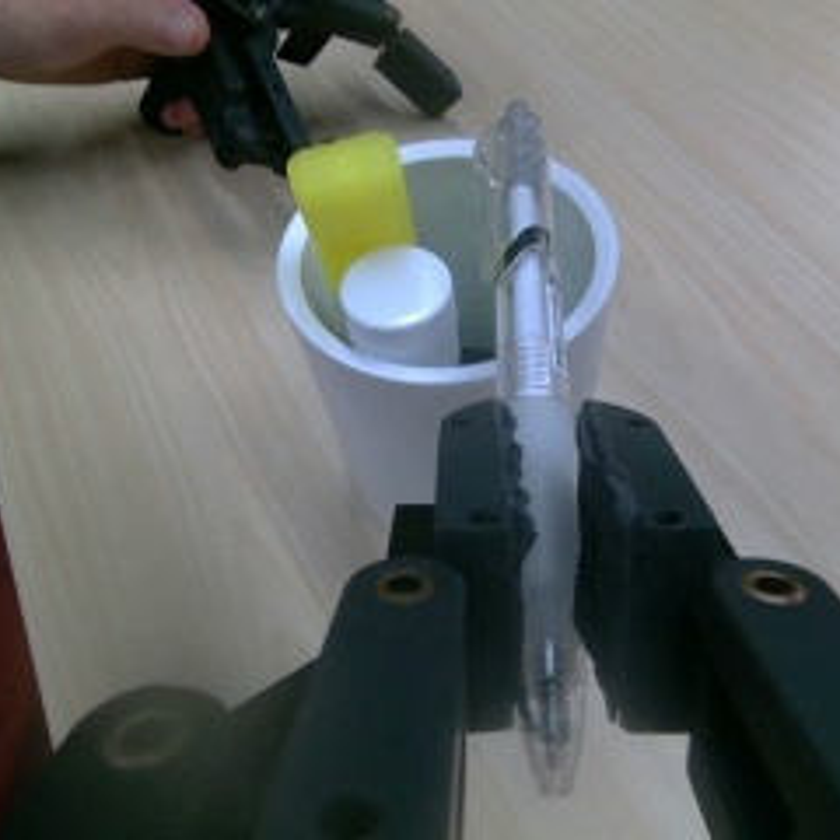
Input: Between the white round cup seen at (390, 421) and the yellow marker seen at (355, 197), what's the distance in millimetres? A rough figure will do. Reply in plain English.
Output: Just about 54 mm.
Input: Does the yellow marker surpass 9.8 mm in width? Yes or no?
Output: Yes.
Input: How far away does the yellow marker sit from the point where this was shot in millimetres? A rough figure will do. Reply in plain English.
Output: Depth: 162 mm.
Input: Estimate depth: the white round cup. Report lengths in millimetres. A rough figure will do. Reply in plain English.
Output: Depth: 185 mm.
